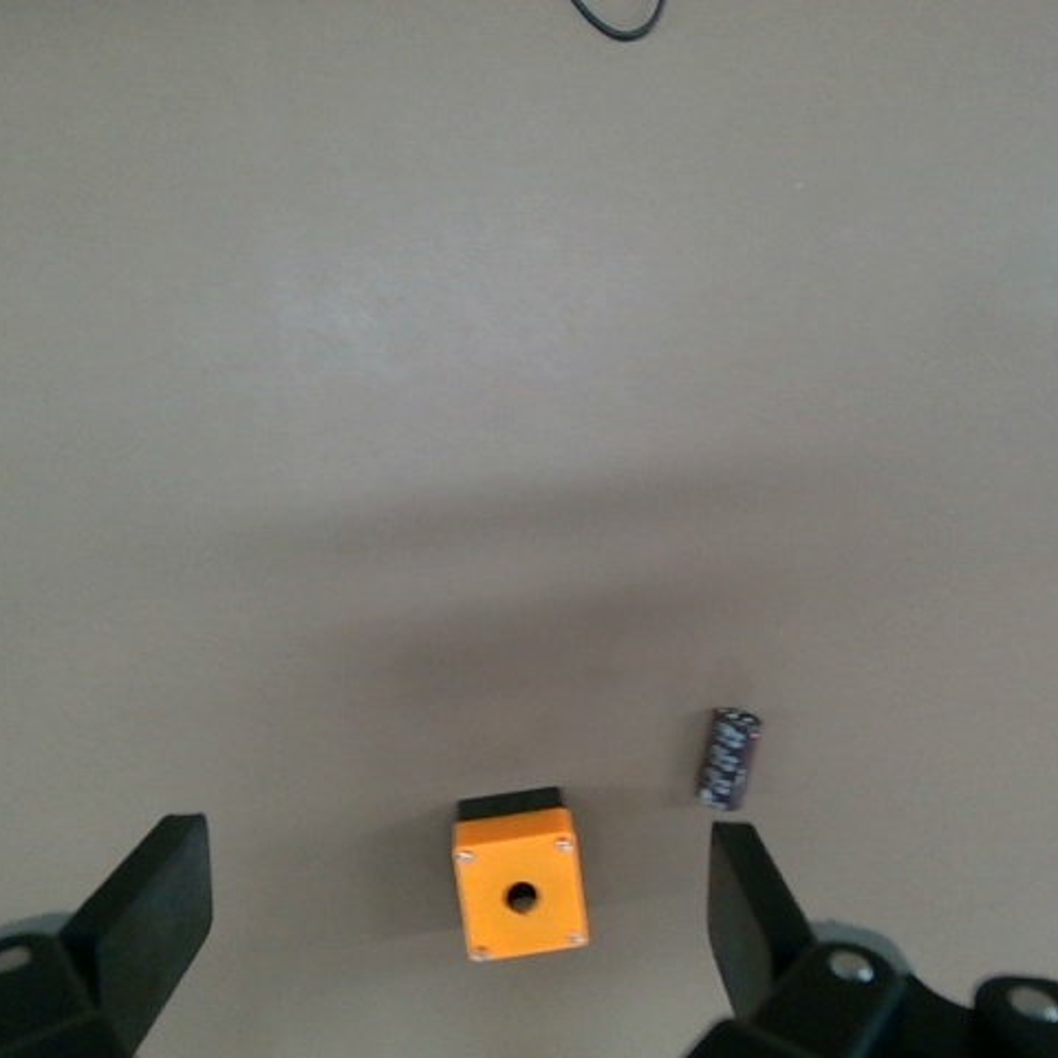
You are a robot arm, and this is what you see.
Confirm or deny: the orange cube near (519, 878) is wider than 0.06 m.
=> Yes
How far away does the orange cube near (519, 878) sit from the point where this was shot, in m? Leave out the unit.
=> 0.521
